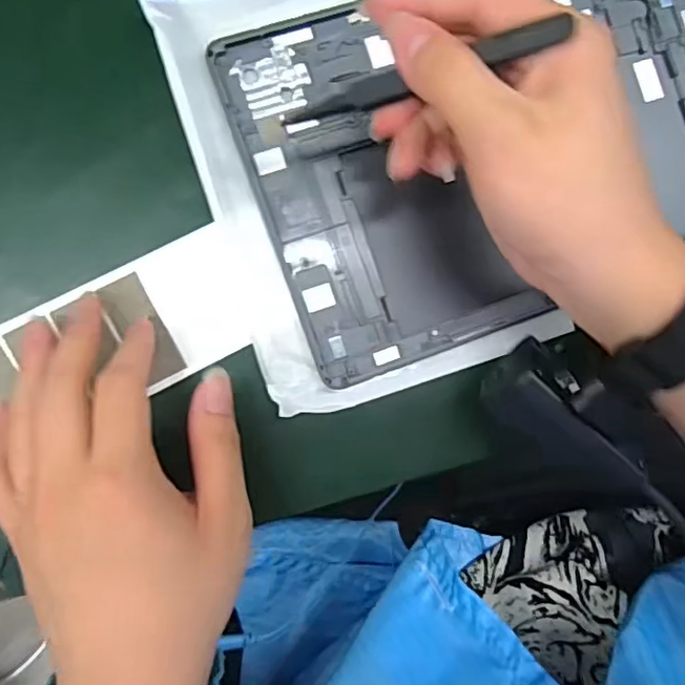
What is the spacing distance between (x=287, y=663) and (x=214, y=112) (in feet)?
1.017

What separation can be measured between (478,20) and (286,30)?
0.111 metres

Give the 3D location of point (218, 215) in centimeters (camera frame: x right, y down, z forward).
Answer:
(-5.5, -5.7, 28.1)

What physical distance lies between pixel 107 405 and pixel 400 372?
129 mm

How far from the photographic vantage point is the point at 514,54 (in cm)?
20.4

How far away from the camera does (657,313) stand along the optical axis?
205 millimetres

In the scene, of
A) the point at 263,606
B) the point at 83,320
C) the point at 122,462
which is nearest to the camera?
the point at 122,462

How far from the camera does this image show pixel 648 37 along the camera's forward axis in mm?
296

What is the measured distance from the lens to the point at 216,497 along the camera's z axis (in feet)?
0.806

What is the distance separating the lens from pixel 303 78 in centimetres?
28.6

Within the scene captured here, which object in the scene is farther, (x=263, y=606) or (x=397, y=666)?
(x=263, y=606)

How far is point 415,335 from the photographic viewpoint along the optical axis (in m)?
0.291

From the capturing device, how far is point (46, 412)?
9.74 inches

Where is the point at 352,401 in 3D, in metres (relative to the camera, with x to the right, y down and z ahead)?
(0.005, 0.028, 0.291)

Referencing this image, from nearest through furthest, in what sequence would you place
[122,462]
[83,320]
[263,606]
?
[122,462]
[83,320]
[263,606]

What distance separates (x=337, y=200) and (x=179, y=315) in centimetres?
9.1

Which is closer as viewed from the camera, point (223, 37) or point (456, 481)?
point (223, 37)

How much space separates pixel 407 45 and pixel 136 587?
21.2 centimetres

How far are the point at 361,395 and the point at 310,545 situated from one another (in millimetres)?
161

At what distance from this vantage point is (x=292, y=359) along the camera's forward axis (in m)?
0.288

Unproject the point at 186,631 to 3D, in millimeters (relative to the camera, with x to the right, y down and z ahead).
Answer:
(-57, 106, 235)

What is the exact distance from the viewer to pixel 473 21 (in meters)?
0.209
